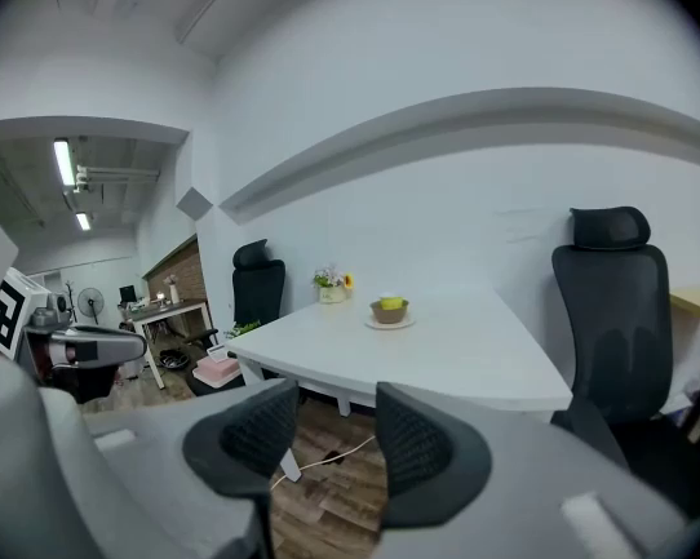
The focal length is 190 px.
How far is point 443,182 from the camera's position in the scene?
71.7 cm

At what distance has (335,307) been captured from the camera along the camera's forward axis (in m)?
0.821

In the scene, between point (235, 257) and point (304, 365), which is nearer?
point (304, 365)

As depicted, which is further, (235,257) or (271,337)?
(235,257)

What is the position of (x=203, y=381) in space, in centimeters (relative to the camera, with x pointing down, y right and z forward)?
(53.9, -76.9, 79.6)

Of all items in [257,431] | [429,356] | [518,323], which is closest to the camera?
[257,431]

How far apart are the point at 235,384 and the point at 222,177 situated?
1.336m

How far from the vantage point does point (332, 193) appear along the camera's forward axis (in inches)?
37.49

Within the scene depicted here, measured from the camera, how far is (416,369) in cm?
31.7

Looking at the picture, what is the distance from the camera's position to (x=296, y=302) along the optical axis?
1.185 metres

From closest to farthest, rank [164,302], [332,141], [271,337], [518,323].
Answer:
[518,323], [271,337], [332,141], [164,302]

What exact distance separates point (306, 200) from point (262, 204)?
0.388m

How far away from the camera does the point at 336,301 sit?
91.2cm

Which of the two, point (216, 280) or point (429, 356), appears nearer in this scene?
point (429, 356)

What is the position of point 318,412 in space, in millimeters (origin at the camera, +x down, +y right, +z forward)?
(850, -194, 1085)

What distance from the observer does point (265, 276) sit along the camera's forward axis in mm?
1135

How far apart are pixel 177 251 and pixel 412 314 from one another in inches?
114.05

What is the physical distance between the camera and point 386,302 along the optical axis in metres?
0.549

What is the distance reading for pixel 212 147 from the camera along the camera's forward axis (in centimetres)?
112.4

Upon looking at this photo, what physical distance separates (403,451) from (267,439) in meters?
0.060

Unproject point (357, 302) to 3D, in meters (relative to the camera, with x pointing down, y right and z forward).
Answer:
(0.104, 0.032, 0.870)

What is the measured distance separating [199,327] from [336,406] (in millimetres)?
2169

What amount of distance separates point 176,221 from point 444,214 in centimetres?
273.1
